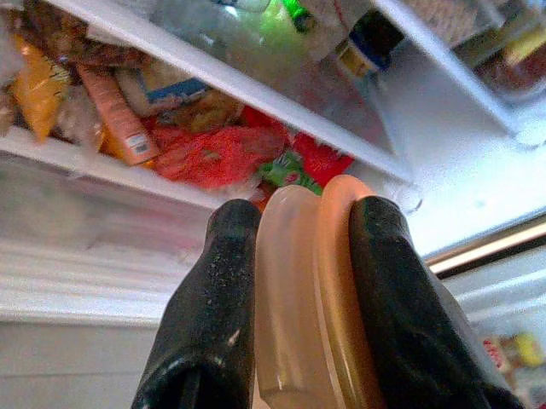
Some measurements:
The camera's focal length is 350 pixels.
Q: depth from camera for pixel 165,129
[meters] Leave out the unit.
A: 0.536
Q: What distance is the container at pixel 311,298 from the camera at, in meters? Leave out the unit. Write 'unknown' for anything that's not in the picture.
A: 0.072
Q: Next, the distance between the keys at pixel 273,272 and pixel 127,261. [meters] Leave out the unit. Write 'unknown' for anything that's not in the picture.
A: unknown
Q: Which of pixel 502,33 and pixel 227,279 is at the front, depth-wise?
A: pixel 227,279
